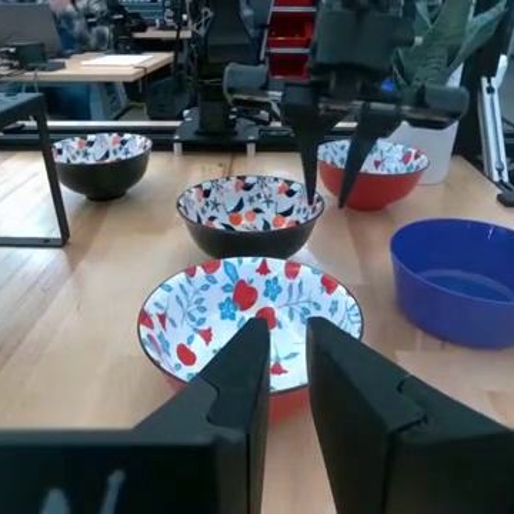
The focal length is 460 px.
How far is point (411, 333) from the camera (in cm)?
32.6
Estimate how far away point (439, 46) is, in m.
0.51
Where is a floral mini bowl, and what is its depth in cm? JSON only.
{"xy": [249, 214], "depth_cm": 44.2}
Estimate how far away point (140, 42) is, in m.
2.54
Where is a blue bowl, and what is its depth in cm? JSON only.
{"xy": [483, 280], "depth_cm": 37.5}
